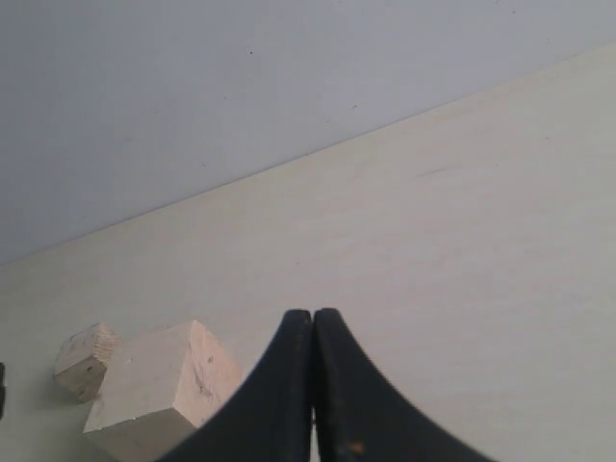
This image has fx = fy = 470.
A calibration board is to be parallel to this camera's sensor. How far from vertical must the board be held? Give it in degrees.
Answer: about 35 deg
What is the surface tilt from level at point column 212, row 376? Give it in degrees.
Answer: about 88 deg
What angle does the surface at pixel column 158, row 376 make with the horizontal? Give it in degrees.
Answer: about 2 deg
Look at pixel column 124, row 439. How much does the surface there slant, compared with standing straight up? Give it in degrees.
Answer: about 0 deg
